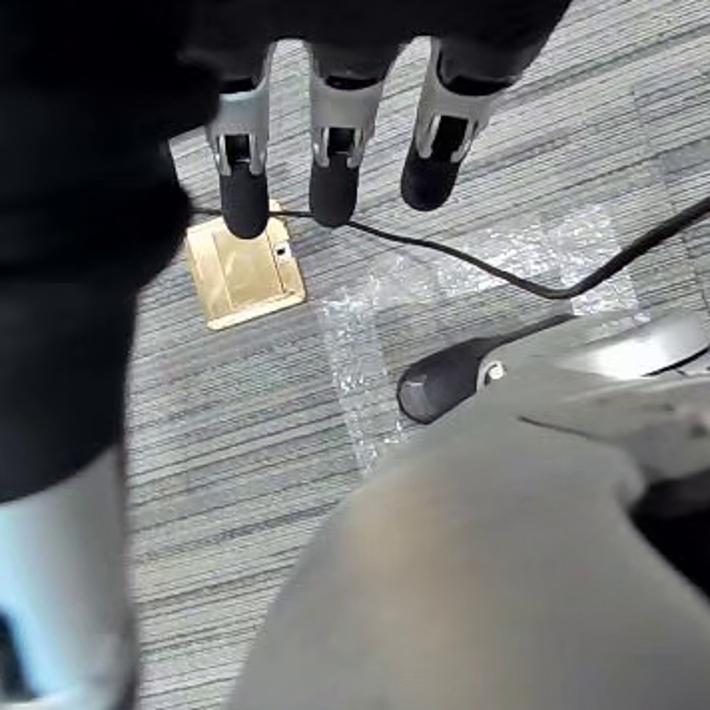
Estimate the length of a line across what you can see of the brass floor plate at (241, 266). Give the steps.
True size ≈ 11.6 cm
Edges: (194, 281), (292, 250)
Apparent size = √((292 − 194)² + (281 − 250)²) = 103 px
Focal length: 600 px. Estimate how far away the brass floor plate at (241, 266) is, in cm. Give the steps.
Distance from the camera = focal length × true size / apparent size = 600 × 11.6 / 103 = 67.6 cm
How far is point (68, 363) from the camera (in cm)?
5.5
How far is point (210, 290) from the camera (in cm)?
66.3
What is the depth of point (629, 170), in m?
0.596
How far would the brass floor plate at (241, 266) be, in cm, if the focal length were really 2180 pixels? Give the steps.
Distance from the camera = focal length × true size / apparent size = 2180 × 11.6 / 103 = 245.5 cm
